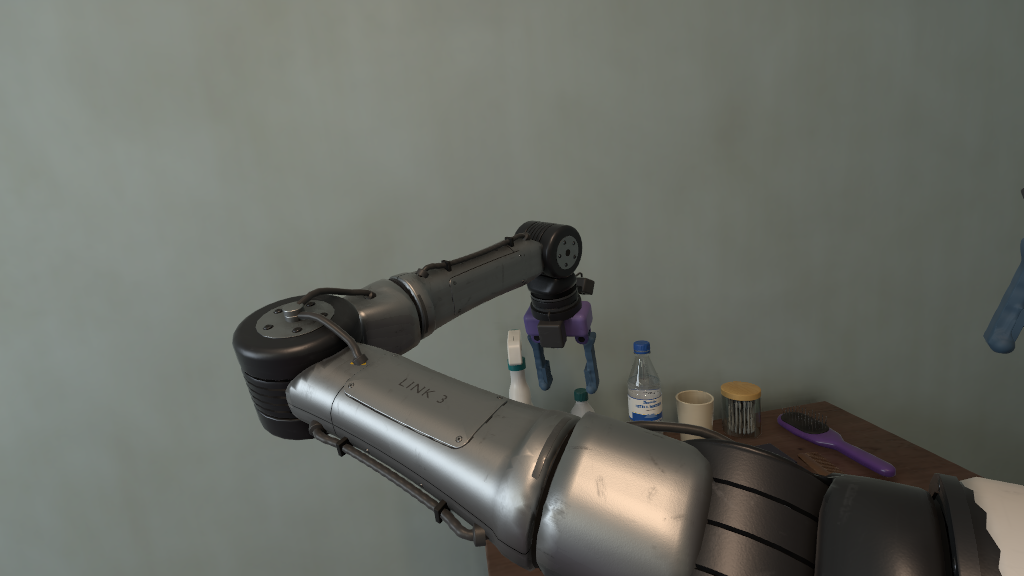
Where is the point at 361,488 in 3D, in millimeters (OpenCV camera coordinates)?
(-304, 405, 940)

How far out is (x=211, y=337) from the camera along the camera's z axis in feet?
2.807

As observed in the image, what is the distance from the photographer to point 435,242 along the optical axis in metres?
0.888

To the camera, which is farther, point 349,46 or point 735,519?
point 349,46

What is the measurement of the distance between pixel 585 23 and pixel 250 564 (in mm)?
1240

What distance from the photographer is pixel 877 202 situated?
3.320ft

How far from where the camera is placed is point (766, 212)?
978 mm

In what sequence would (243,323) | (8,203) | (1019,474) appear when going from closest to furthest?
1. (243,323)
2. (8,203)
3. (1019,474)

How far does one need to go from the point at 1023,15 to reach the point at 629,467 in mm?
1456

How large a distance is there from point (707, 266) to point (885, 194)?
0.434 meters

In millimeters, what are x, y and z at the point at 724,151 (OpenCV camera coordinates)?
(432, -277, 944)

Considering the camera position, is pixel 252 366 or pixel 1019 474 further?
pixel 1019 474

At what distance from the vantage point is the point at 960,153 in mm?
1023

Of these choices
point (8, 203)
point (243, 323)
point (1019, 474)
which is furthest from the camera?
point (1019, 474)

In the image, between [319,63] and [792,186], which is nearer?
[319,63]

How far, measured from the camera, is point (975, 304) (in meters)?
1.089

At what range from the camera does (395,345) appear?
42.8cm

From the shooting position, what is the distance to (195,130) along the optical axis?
801 mm

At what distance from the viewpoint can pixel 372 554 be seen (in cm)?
96.5

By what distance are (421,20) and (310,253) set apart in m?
0.464

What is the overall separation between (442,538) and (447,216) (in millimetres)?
673

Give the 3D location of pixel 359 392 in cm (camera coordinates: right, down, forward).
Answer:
(-10.3, 7.1, 31.5)

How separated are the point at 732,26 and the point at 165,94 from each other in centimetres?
104.0
